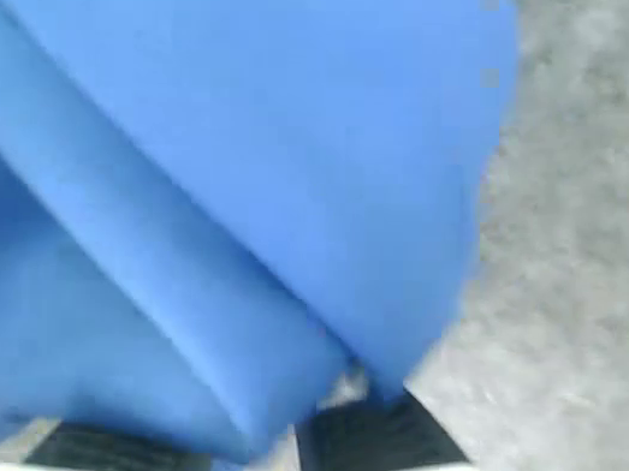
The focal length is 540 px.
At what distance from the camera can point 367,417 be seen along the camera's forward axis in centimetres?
9.4

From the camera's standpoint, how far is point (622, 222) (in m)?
0.135

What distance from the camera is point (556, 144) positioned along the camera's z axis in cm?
12.6

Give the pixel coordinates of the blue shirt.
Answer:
(205,150)

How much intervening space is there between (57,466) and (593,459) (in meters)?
0.155

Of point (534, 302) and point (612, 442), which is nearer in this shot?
point (534, 302)

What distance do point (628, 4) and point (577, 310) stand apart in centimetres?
7.5

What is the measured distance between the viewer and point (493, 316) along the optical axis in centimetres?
14.6

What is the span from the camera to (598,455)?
168 millimetres

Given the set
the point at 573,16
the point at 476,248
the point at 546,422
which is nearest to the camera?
the point at 573,16

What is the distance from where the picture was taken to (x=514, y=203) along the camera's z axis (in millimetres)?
132

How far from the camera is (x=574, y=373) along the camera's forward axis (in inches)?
6.06

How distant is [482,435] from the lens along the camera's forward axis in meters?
0.164

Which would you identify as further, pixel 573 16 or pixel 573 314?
pixel 573 314

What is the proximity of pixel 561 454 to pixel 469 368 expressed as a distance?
45 mm

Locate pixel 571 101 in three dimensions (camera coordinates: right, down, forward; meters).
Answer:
(0.057, -0.030, 0.122)

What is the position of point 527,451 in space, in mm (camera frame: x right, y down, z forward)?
(64, 65, 167)

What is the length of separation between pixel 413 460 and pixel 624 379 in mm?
101
